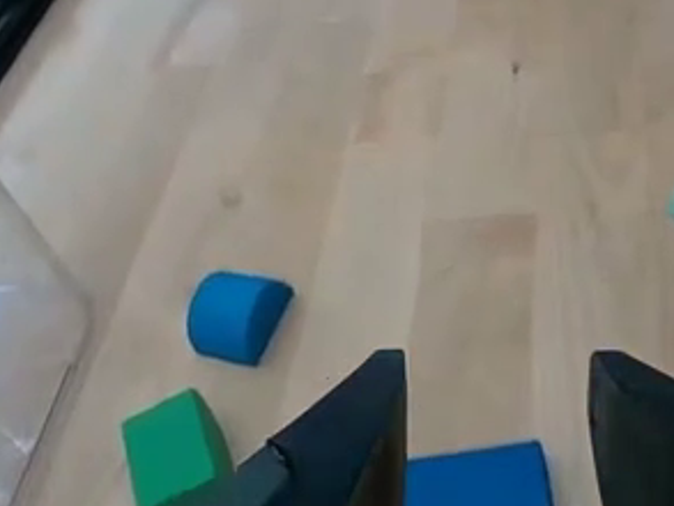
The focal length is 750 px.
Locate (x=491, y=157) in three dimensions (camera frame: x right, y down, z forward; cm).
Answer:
(7.0, -4.3, 33.3)

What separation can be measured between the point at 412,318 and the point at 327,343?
1.40 inches

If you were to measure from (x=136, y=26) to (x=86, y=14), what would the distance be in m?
0.052

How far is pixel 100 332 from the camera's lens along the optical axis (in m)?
0.344

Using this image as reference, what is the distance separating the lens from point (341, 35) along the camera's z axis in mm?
424

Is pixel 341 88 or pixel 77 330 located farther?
pixel 341 88

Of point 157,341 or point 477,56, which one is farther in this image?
point 477,56

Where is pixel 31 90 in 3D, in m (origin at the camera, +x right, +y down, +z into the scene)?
(-0.187, -0.100, 0.487)

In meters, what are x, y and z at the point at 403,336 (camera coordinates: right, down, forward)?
(0.027, 0.033, 0.291)

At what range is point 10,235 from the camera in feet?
1.078

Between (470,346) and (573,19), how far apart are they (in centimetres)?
19.4

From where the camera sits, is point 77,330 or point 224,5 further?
point 224,5

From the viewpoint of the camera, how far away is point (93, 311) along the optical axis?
1.160 ft

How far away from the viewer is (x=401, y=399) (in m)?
0.091

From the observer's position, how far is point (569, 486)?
0.770ft

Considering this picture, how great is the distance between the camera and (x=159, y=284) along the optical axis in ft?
1.149

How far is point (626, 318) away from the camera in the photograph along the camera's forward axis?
263 millimetres

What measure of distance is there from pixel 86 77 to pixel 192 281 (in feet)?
0.654

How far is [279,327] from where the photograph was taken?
31.3 centimetres

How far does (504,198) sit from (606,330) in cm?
7.8

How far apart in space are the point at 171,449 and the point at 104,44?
316 millimetres

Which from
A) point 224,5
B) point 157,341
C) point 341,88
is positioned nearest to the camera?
point 157,341

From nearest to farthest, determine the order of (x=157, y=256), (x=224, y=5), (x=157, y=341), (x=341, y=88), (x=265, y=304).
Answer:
1. (x=265, y=304)
2. (x=157, y=341)
3. (x=157, y=256)
4. (x=341, y=88)
5. (x=224, y=5)
